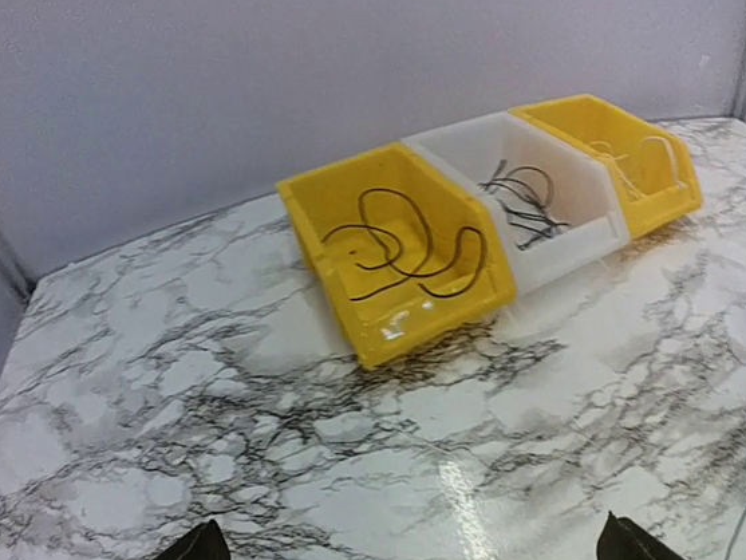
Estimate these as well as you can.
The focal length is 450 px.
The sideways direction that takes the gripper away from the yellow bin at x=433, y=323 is left.
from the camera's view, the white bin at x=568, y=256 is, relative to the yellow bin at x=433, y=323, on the right.
